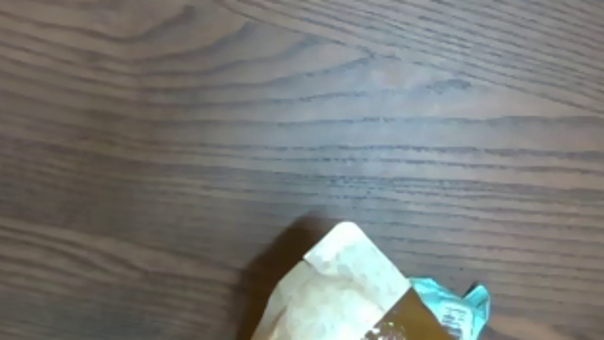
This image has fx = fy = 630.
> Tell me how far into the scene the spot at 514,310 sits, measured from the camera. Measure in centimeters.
34.3 centimeters.
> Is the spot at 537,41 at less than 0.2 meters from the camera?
No.
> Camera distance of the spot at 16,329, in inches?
The camera is 12.6 inches from the spot at 16,329.
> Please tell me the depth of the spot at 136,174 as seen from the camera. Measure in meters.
0.322 meters or so.
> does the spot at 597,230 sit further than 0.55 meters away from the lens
No.
